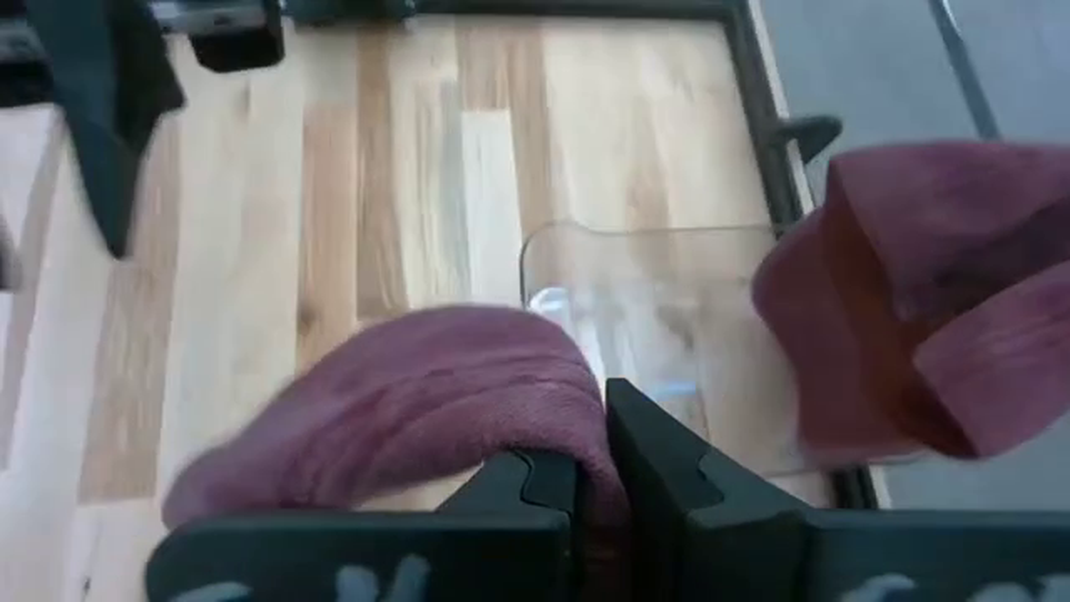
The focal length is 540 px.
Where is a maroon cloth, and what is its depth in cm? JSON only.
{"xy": [912, 285], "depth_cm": 33.2}
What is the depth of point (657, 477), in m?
0.066
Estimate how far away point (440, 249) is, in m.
0.432
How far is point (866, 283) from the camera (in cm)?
34.7
